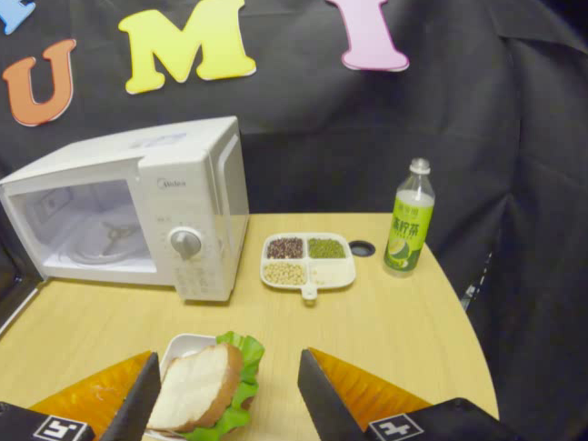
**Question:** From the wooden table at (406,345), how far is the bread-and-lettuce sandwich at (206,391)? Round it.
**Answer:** roughly 29 cm

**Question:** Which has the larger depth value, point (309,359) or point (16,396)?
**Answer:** point (16,396)

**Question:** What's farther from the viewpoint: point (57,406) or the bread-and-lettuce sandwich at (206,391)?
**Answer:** the bread-and-lettuce sandwich at (206,391)

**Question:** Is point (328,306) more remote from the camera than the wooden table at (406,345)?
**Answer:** yep

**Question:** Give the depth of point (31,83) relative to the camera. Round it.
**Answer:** roughly 54 cm

